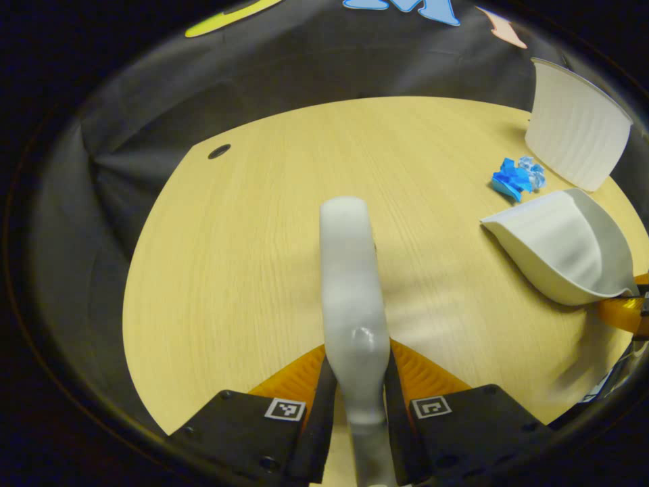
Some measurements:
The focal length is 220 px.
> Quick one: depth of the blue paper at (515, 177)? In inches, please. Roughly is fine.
About 7 inches.
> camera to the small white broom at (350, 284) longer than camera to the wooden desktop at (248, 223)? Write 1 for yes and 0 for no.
0
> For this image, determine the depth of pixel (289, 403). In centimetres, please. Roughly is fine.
About 6 centimetres.
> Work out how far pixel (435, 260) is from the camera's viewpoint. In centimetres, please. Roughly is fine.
About 17 centimetres.
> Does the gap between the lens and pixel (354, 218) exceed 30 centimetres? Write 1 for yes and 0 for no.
0
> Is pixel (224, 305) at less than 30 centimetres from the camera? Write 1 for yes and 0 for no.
1
